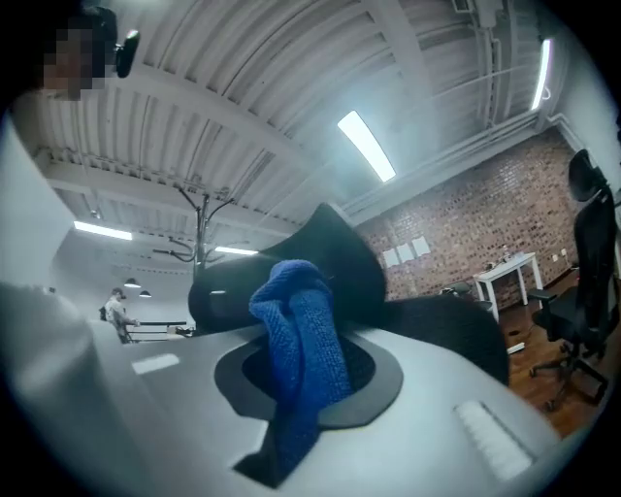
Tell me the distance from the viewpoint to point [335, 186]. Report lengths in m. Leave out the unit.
2.22
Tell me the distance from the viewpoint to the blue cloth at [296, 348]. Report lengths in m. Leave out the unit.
0.07
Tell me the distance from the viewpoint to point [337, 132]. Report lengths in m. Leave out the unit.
1.61
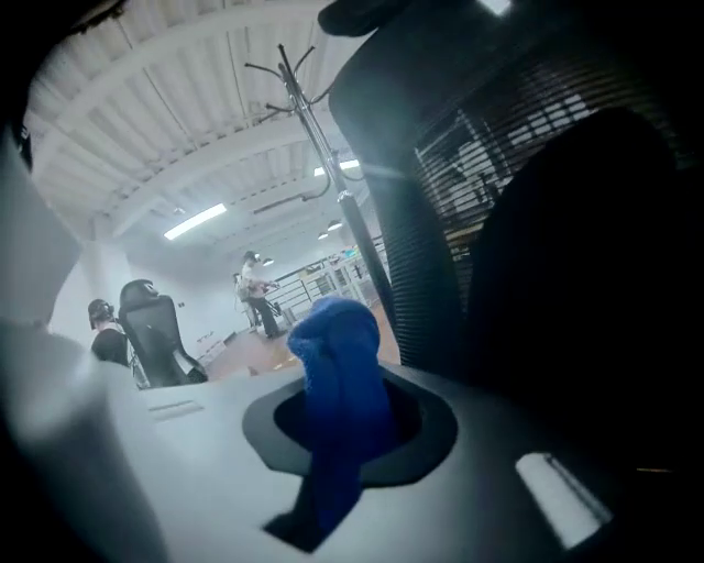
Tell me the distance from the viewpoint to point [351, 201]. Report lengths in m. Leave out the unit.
0.47
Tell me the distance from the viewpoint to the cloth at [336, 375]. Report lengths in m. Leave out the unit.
0.07
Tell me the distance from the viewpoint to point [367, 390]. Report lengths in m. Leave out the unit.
0.08
